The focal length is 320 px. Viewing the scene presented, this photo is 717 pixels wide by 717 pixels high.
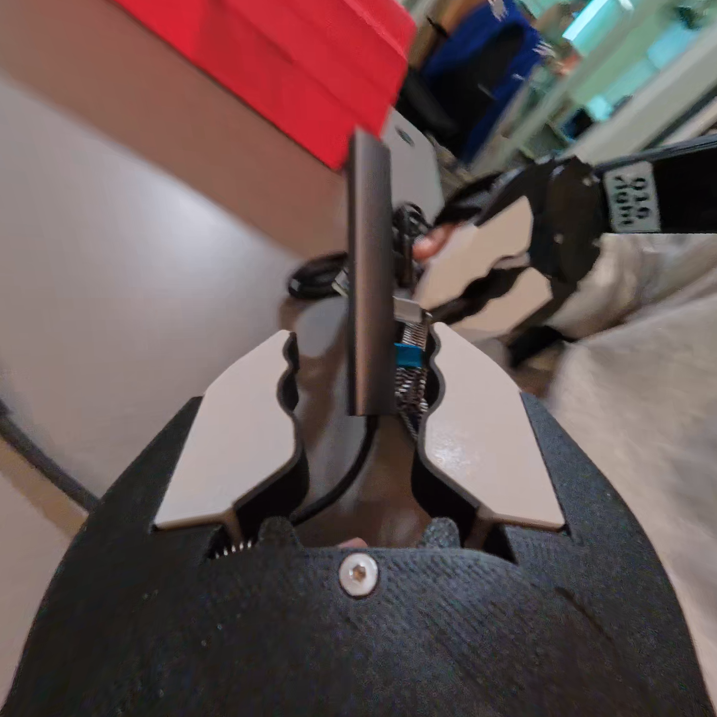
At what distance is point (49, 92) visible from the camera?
0.17 metres

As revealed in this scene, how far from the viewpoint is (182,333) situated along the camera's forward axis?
15.2cm

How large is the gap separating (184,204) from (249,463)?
0.584 feet

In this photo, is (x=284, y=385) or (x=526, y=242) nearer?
(x=284, y=385)

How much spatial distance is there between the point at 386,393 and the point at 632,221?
195 mm

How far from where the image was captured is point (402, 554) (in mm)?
52

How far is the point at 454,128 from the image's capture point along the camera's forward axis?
1987 millimetres

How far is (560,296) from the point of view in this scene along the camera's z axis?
208 mm

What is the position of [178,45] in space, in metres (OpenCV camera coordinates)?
(-0.138, -0.240, 0.247)

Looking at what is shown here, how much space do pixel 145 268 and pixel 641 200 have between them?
0.27 metres

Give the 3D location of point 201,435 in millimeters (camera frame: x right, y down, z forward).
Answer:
(-39, 19, 80)

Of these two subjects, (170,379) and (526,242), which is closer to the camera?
(170,379)

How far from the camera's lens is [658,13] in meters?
3.14

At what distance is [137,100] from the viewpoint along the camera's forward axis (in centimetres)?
20.5

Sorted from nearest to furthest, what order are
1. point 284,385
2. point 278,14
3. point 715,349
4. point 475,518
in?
point 475,518 < point 284,385 < point 278,14 < point 715,349

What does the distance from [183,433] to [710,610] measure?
30.8 centimetres

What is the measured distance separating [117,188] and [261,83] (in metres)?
0.17

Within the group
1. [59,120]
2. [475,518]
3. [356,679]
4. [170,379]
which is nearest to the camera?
[356,679]

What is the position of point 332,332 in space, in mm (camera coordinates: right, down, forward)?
(-17, -17, 207)

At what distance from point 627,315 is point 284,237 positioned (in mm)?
408

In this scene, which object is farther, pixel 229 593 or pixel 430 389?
pixel 430 389

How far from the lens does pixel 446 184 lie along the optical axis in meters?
2.74

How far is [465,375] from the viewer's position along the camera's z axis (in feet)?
0.32
